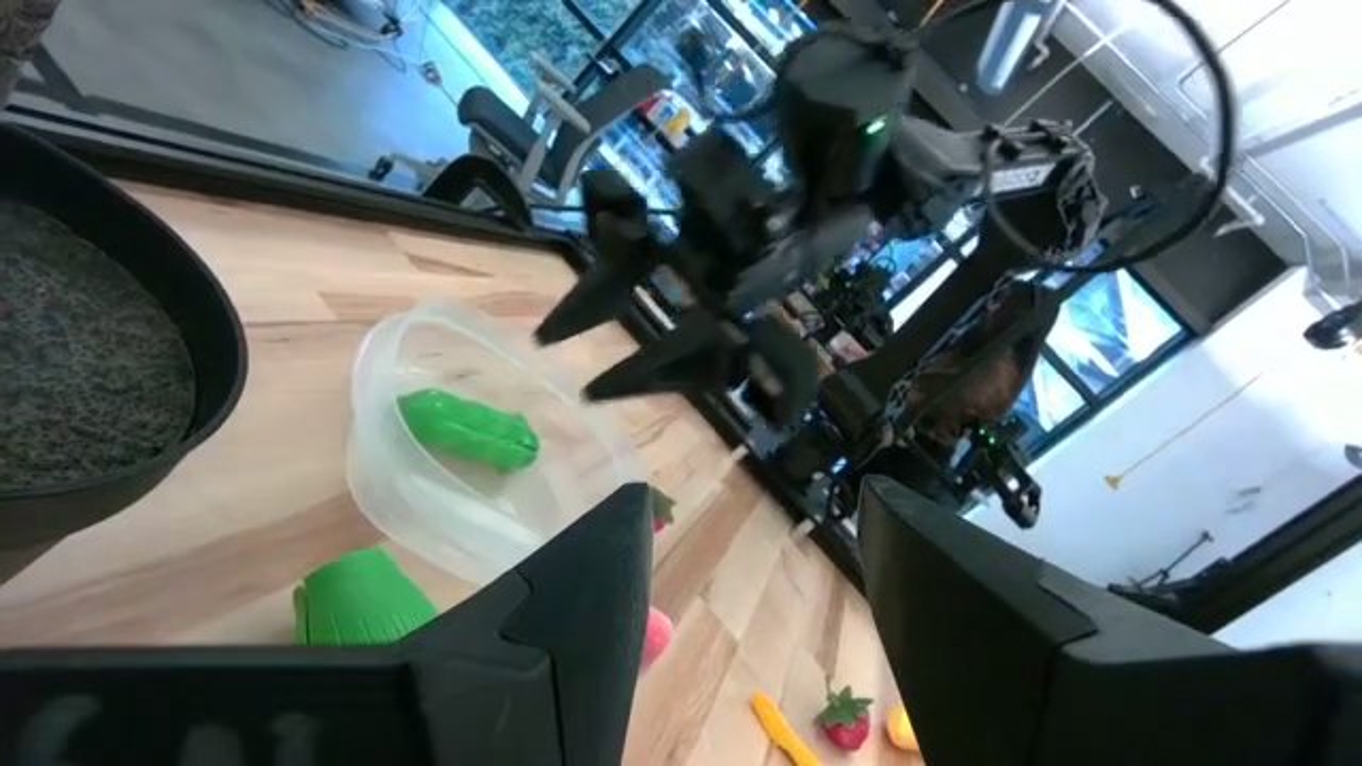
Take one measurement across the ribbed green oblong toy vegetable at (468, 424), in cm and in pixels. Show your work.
Actual span ≈ 2.9 cm
Edges: (458, 456), (475, 403)
Span in pixels = √((475 - 458)² + (456 - 403)²) = 56 px
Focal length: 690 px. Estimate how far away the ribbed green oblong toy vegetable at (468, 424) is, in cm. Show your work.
Distance = focal length · actual span / span in pixels = 690 · 2.9 / 56 = 35.7 cm
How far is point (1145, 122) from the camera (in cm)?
387.7
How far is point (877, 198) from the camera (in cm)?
41.0
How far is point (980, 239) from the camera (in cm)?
63.2
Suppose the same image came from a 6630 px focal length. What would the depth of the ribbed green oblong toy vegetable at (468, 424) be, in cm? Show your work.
Distance = focal length · actual span / span in pixels = 6630 · 2.9 / 56 = 343.3 cm
